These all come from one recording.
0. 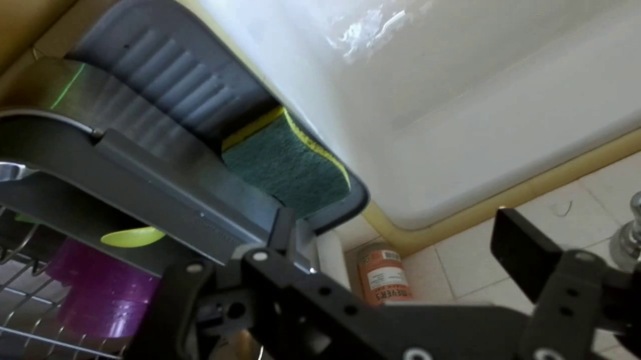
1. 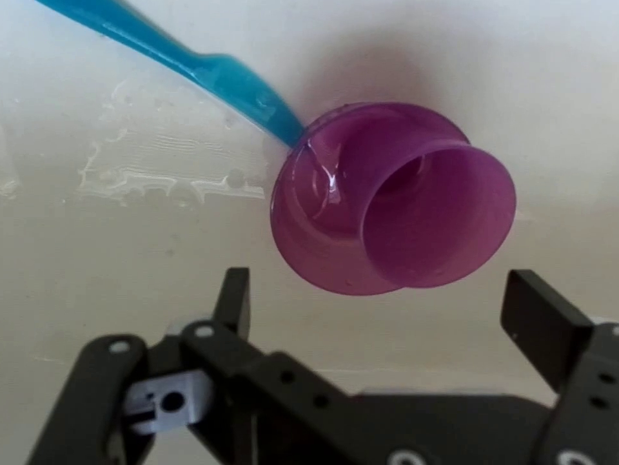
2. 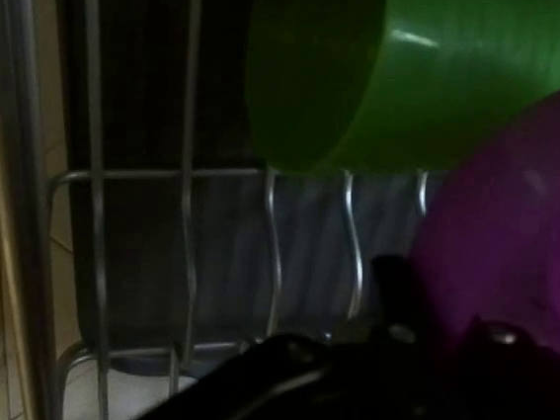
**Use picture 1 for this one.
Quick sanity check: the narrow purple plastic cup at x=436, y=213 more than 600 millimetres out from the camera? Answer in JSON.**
{"estimate": false}

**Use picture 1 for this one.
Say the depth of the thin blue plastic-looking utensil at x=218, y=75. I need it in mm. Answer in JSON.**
{"estimate_mm": 264}

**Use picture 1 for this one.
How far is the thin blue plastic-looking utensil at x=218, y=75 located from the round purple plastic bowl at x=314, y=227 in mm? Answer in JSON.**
{"estimate_mm": 113}

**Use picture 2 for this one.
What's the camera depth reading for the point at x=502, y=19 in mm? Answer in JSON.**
{"estimate_mm": 175}

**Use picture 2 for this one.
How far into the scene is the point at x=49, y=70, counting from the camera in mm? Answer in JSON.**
{"estimate_mm": 227}

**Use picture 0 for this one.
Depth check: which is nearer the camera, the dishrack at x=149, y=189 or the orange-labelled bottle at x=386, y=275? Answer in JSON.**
{"estimate": "dishrack"}

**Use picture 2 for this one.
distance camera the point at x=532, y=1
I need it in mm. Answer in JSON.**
{"estimate_mm": 182}

